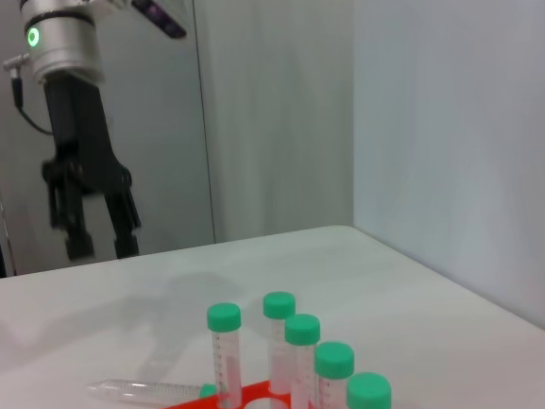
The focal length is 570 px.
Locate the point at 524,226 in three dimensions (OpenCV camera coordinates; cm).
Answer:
(26.4, 2.3, 60.5)

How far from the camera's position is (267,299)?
384 millimetres

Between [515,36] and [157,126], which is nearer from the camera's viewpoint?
[515,36]

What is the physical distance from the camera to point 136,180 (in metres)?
2.164

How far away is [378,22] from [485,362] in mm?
469

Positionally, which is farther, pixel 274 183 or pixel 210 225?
pixel 210 225

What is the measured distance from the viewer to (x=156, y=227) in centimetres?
224.5

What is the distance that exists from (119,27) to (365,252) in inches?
58.67

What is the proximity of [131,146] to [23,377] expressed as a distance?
1.658m

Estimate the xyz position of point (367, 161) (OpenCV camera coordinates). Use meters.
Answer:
(0.145, -0.066, 0.870)

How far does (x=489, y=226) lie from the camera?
65.3cm

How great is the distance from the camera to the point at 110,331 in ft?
2.010

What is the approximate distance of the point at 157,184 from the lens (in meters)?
2.192

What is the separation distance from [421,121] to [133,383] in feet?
1.530

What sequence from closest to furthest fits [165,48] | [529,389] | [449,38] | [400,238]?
[529,389] → [449,38] → [400,238] → [165,48]

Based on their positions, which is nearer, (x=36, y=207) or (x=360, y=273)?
(x=360, y=273)

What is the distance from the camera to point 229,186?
2.015 meters

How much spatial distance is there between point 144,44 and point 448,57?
1.553m

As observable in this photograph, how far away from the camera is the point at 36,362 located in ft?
1.817

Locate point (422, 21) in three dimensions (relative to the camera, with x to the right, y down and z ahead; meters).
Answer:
(0.182, -0.222, 0.699)

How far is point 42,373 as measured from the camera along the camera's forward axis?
535 mm

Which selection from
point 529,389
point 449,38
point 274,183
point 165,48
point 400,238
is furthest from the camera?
point 165,48

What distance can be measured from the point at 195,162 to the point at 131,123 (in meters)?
0.281
